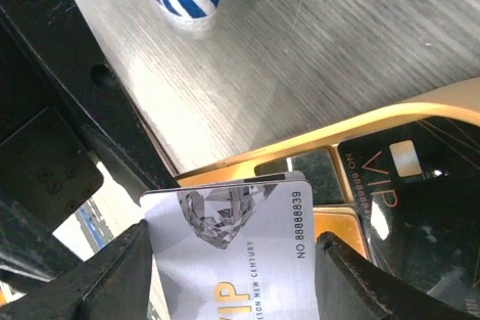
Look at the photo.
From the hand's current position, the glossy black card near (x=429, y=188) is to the right.
